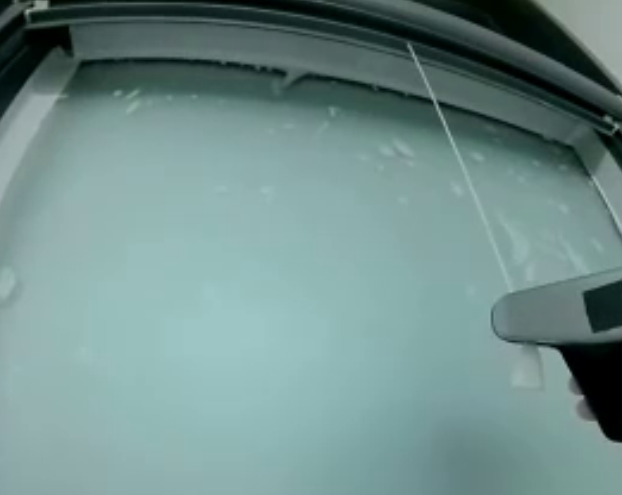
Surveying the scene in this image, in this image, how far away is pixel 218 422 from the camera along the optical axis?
0.255 metres

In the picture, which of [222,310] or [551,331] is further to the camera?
[222,310]

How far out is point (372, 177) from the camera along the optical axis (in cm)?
44.9

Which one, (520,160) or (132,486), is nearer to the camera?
(132,486)

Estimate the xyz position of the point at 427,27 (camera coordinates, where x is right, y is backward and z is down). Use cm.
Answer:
(15.4, -52.7, -34.9)

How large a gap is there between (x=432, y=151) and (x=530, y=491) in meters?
0.456

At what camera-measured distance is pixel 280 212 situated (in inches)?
15.42

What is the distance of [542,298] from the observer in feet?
0.493

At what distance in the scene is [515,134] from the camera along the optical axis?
23.95 inches

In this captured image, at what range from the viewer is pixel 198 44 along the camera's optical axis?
0.520m

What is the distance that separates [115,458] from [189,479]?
0.057 metres

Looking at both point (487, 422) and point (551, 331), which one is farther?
point (487, 422)

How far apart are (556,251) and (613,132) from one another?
1.236 ft

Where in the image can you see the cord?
(453,151)

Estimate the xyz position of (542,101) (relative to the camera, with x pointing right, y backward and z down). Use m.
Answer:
(0.393, -0.575, -0.294)

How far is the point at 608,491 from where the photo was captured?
215 mm

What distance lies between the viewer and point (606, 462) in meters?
0.236

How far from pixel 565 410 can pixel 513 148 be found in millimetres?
466
